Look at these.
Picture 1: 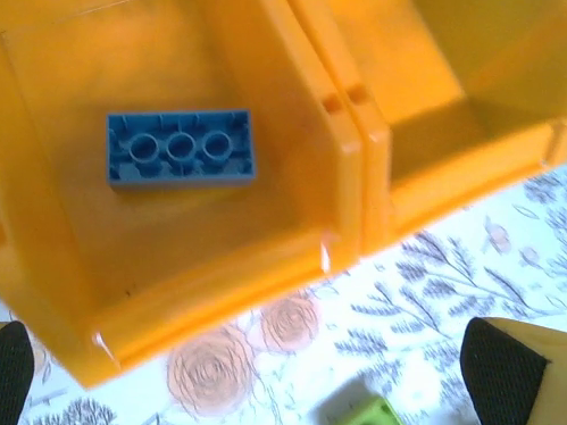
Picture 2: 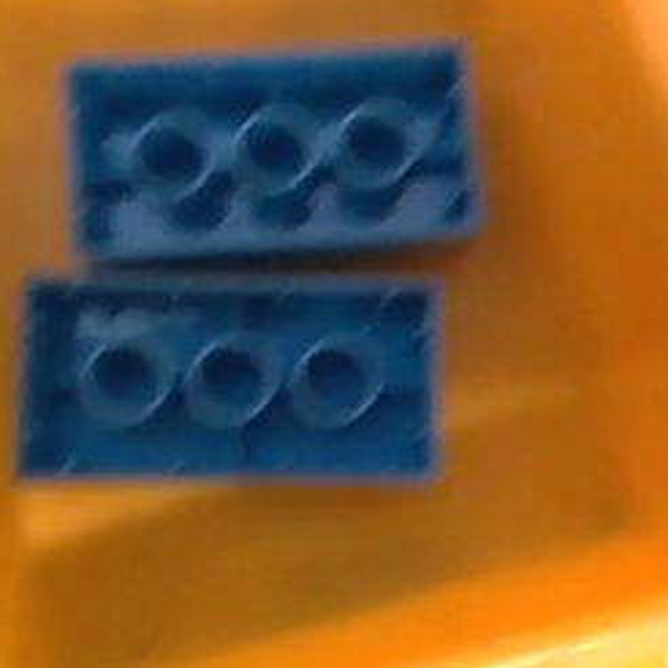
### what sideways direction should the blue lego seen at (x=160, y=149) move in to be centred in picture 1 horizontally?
right

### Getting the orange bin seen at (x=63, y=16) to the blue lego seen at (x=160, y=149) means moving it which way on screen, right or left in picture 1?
right

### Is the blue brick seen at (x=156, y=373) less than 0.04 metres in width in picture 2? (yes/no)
yes

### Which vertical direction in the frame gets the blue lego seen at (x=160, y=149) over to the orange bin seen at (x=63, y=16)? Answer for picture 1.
up

